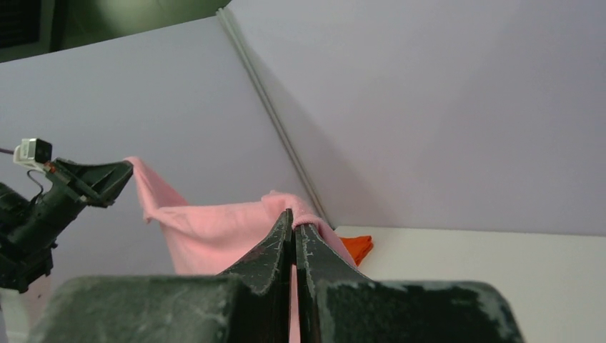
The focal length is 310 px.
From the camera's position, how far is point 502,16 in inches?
24.08

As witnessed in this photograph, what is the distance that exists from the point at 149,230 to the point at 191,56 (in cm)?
57.0

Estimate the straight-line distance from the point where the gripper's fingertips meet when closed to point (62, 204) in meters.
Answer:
0.515

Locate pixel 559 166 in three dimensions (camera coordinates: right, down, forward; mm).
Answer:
(574, -17, 683)

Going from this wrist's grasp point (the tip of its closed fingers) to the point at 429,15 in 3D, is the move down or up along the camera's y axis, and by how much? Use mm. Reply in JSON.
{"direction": "up", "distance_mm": 381}

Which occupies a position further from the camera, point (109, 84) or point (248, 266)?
point (109, 84)

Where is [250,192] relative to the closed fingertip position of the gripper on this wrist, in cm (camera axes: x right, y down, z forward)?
(-18.7, 4.8, 96.7)

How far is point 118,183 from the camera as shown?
0.518m

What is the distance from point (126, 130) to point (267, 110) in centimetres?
50.5

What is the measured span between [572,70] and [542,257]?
16.44 inches

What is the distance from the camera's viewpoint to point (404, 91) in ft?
2.717

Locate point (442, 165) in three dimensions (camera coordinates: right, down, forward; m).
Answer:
(0.392, -0.023, 0.865)

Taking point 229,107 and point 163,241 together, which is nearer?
point 163,241

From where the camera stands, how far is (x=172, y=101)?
37.74 inches

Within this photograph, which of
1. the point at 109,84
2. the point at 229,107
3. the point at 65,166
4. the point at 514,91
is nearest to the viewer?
the point at 65,166

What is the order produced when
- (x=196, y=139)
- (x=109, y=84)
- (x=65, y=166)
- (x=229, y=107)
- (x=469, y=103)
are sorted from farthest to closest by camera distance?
(x=229, y=107) > (x=196, y=139) > (x=109, y=84) > (x=469, y=103) > (x=65, y=166)

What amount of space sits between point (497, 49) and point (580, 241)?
483mm

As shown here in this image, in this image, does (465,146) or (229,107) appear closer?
(465,146)

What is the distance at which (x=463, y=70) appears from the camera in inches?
27.93

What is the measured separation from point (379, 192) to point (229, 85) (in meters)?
0.648

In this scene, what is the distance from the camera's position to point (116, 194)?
0.532 metres

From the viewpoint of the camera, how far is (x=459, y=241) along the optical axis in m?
0.886

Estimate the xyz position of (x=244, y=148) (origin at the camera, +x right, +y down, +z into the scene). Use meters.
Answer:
(-0.214, -0.091, 1.114)

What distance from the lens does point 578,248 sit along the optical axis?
0.694 metres

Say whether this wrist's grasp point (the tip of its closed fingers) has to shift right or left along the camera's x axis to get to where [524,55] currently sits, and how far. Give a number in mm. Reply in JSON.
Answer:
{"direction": "right", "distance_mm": 455}

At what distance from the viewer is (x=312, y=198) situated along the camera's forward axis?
1.303m

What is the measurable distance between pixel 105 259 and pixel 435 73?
96.8 cm
